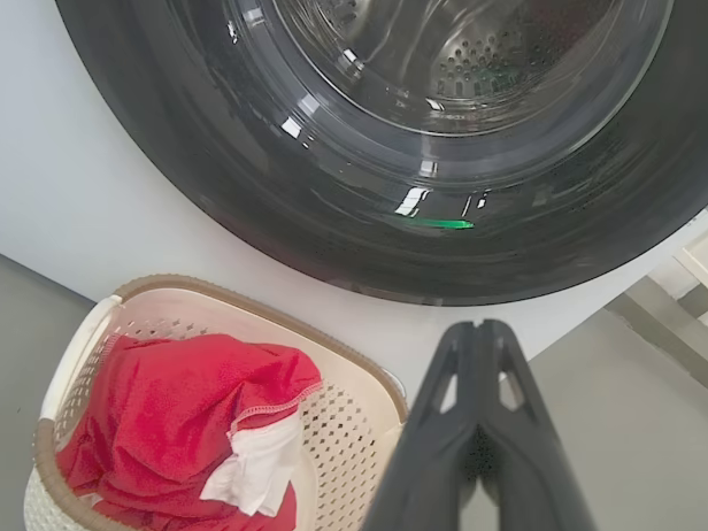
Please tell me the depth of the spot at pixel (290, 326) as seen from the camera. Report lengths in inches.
22.0 inches.
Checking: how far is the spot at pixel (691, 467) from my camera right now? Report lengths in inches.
45.6 inches.
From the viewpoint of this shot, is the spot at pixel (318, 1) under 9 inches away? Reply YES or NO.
NO.
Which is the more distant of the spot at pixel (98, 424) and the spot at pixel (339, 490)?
The spot at pixel (339, 490).
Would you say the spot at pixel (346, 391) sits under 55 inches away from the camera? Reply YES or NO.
YES.
